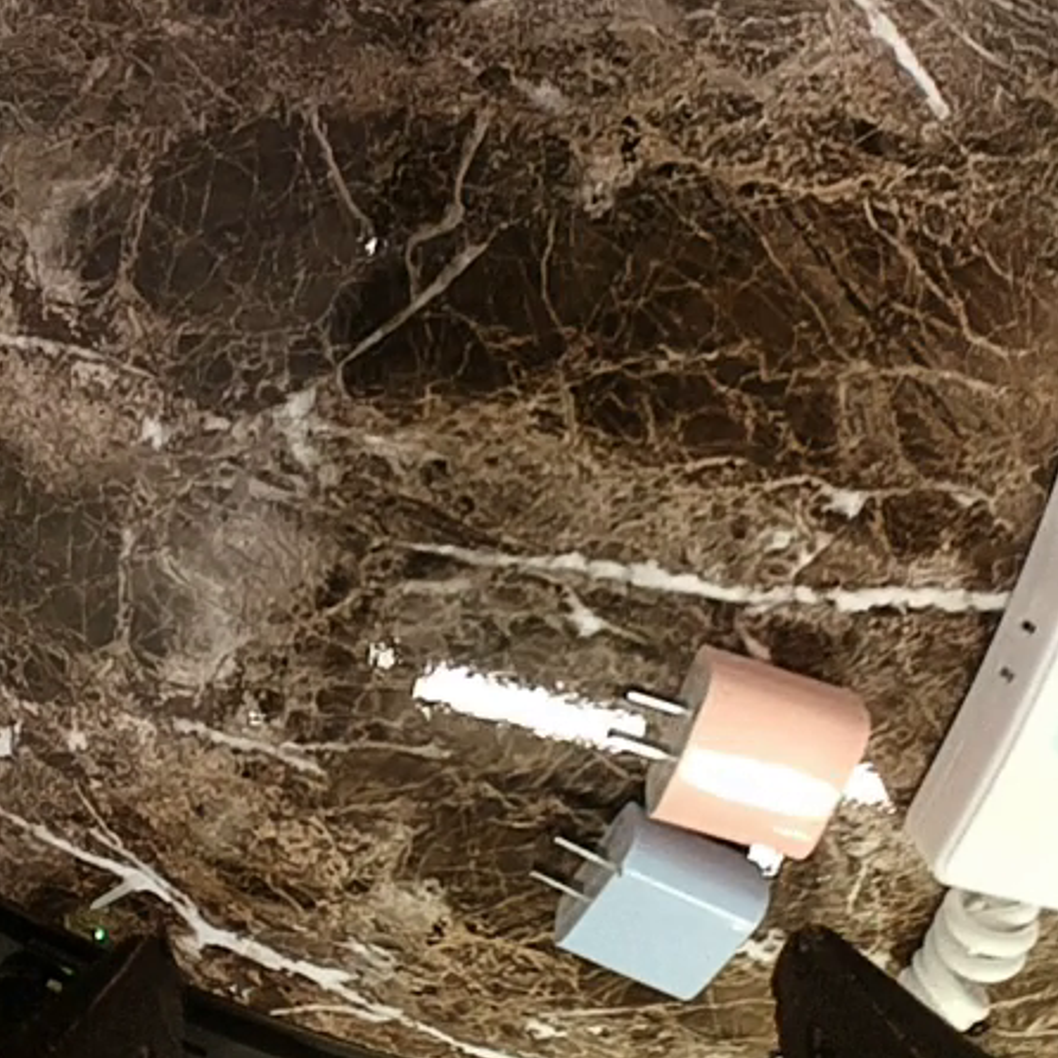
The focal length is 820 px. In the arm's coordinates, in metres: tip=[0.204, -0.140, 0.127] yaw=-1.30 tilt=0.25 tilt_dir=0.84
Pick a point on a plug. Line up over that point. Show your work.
Plug: pixel (660, 904)
Going straight down, the gripper lands at: (544, 669)
Offset right in the picture ≈ 0.032 m
Offset up in the picture ≈ -0.053 m
Picture right, in the arm's axes = (cos(yaw), sin(yaw)) = (cos(-1.30), sin(-1.30)) = (0.267, -0.964)
Picture up, in the arm's axes = (-sin(yaw), cos(yaw)) = (0.964, 0.267)
Move = offset right · picture right + offset up · picture up = 0.032 · (0.267, -0.964) + (-0.053) · (0.964, 0.267) = (-0.043, -0.045) m
Target = tip + move = (0.204, -0.140) + (-0.043, -0.045) = (0.161, -0.185) m
Length of the move = √((-0.043)² + (-0.045)²) = 0.062 m
Already lined up (within 0.02 m)? 0.062 ≥ 0.02, so no
